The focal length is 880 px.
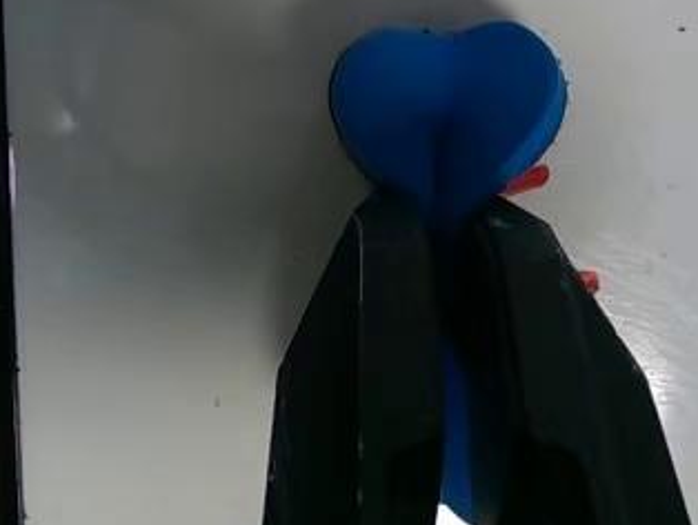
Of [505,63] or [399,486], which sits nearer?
[399,486]

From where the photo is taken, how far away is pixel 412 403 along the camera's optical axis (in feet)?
0.276

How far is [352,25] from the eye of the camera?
0.420 ft

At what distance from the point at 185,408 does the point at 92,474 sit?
0.060ft

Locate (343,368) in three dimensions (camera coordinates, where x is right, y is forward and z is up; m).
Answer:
(-0.001, 0.091, -0.011)

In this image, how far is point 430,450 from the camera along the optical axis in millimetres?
82

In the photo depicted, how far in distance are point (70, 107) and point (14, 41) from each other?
0.040 ft

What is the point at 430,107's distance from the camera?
0.117 m

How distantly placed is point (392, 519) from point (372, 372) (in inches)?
0.60

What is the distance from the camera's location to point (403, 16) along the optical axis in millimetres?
129

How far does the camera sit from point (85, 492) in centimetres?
14.4

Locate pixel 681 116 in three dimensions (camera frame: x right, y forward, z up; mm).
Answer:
(53, 136, 23)

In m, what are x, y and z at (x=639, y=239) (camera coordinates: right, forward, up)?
(0.047, 0.141, 0.004)

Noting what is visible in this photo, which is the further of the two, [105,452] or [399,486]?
[105,452]

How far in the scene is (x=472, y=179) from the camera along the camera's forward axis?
0.377 ft

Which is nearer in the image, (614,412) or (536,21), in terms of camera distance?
(614,412)

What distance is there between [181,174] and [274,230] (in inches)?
0.65

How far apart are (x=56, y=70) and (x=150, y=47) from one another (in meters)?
0.014

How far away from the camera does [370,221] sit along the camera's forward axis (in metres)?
0.108

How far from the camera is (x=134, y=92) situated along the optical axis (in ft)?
0.419

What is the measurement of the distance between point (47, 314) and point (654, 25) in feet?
0.339
